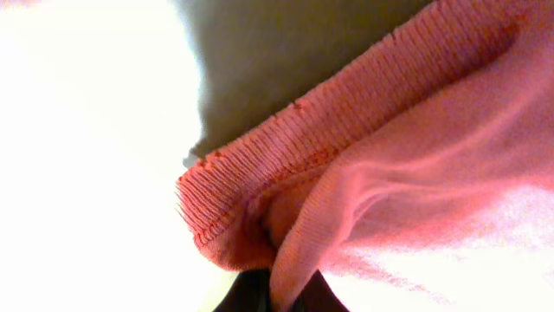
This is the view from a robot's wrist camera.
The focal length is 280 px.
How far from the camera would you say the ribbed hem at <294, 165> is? 0.076m
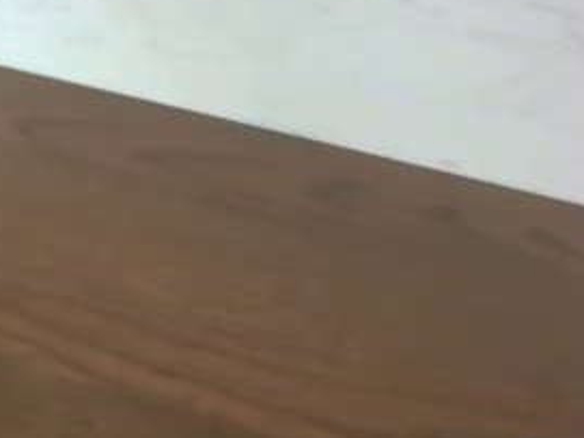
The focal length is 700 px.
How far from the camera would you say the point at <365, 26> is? 0.574m
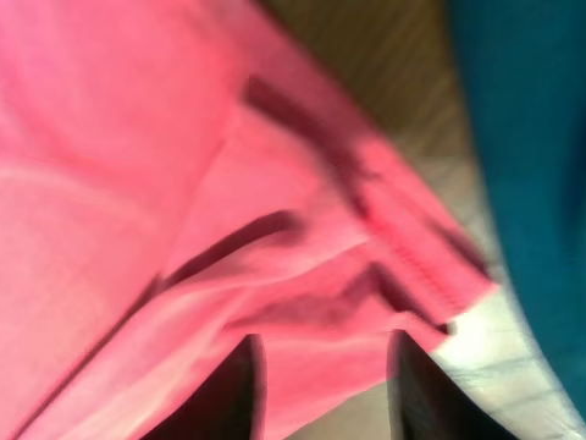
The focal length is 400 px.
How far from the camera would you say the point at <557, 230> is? 0.131m
